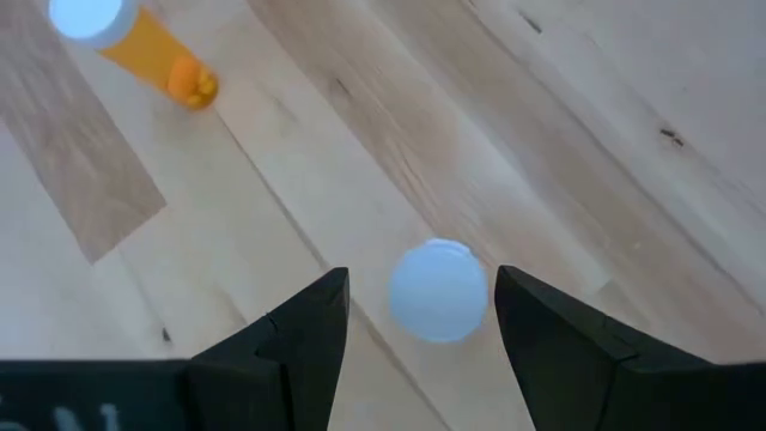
(1) Do we move right or left to line up with the white cap located at (93, 22)?
(1) right (2) left
Solution: (2) left
(2) the depth at the white cap located at (93, 22)?
(1) 4.8 inches (2) 1.1 inches (3) 1.8 inches (4) 3.0 inches
Solution: (1) 4.8 inches
